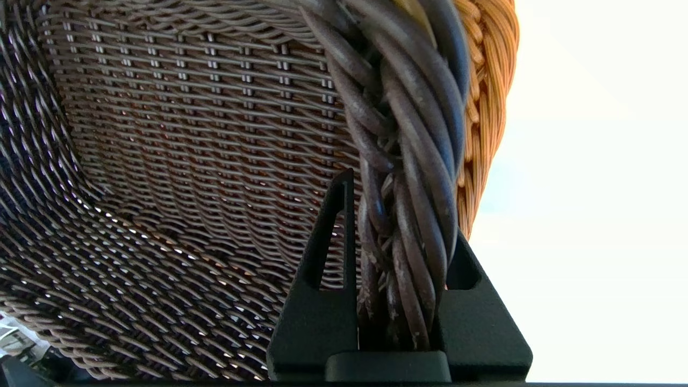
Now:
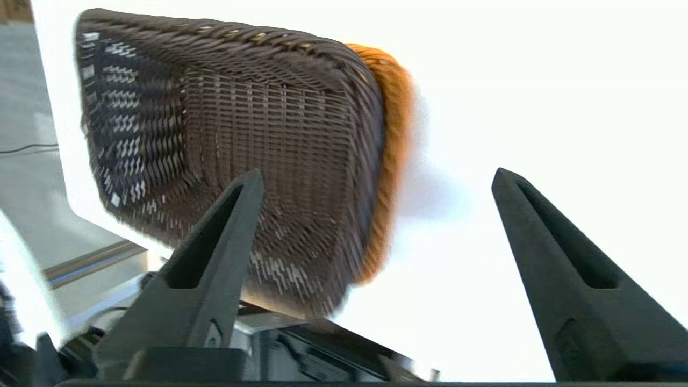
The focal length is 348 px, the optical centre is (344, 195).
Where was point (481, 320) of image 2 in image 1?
[553, 296]
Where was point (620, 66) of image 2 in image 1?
out of view
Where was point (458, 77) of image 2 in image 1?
out of view
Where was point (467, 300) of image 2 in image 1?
[536, 275]
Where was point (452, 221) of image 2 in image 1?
[522, 180]
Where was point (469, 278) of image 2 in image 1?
[541, 250]
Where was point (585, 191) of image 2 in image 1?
out of view
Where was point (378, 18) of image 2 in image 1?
out of view
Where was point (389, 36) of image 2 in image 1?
out of view
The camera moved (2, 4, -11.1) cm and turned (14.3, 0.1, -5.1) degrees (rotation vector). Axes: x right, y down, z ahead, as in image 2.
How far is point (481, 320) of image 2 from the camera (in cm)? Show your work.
Same point in image 1: (553, 296)
Lens distortion: small
Without the rotation = (553, 296) rotated by (-14.3, -0.1, 5.1) degrees = (563, 421)
Parallax in y = 421 - 320 = 101 px
Pixels from centre = 421 - 195 = 226 px
Depth = (focal length × move down - pixels from centre × move ahead) / parallax = (348 × 4 - 226 × (-11.1)) / 101 = (1392 - (-2508.6)) / 101 = 3900.6 / 101 = 38.6 cm
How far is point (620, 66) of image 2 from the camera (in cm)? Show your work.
Same point in image 1: out of view, so can't triangulate
Depth ≈ 28.5 cm
